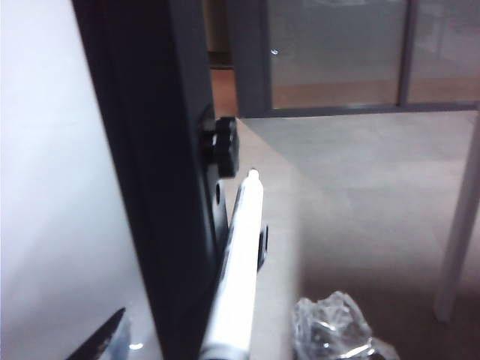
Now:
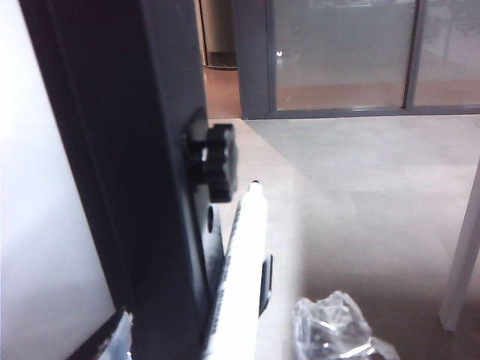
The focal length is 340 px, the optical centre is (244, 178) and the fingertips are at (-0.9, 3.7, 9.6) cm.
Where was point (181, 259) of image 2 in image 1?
[196, 221]
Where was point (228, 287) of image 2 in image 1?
[232, 250]
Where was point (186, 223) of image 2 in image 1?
[201, 194]
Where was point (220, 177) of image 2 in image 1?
[227, 157]
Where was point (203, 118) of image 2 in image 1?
[213, 111]
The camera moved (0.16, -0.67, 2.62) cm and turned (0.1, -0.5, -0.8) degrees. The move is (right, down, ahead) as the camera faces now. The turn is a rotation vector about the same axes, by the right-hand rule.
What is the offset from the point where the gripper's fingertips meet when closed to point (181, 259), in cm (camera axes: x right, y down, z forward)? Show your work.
Same point in image 1: (196, 221)
Lens distortion: small
Corrected for the turn = (196, 221) rotated by (-0.1, 0.5, 0.8) degrees = (198, 221)
Shift in y = 221 - 259 = -38 px
Pixels from centre = 221 - 178 = 43 px
Depth = (focal length * move down - pixels from centre * move ahead) / shift = (340 * (-0.67) - 43 * 2.62) / (-38) = (-227.8 - 112.66) / (-38) = -340.46 / (-38) = 9.0 cm
Right of the camera = (x - centre x) * depth / focal length = (181 - 244) * 9.0 / 340 = -1.7 cm
Down from the camera = (y - centre y) * depth / focal length = (259 - 178) * 9.0 / 340 = 2.1 cm
From the fingertips = (right, down, depth) - fingertips = (-1.7, 2.1, 9.0) - (-0.9, 3.7, 9.6) = (-0.8, -1.6, -0.6) cm
If I closed now, would that point be between the fingertips? maybe
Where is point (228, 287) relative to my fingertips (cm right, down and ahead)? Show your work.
Same point in image 1: (232, 250)
Lens distortion: small
Corrected for the turn = (232, 250) rotated by (-0.1, 0.5, 0.8) degrees = (234, 250)
Shift in y = 250 - 287 = -37 px
Pixels from centre = 250 - 178 = 72 px
Depth = (focal length * move down - pixels from centre * move ahead) / shift = (340 * (-0.67) - 72 * 2.62) / (-37) = (-227.8 - 188.64) / (-37) = -416.44 / (-37) = 11.3 cm
Right of the camera = (x - centre x) * depth / focal length = (228 - 244) * 11.3 / 340 = -0.5 cm
Down from the camera = (y - centre y) * depth / focal length = (287 - 178) * 11.3 / 340 = 3.6 cm
From the fingertips = (right, down, depth) - fingertips = (-0.5, 3.6, 11.3) - (-0.9, 3.7, 9.6) = (0.4, -0.1, 1.7) cm
If I closed now, would that point be between the fingertips? no
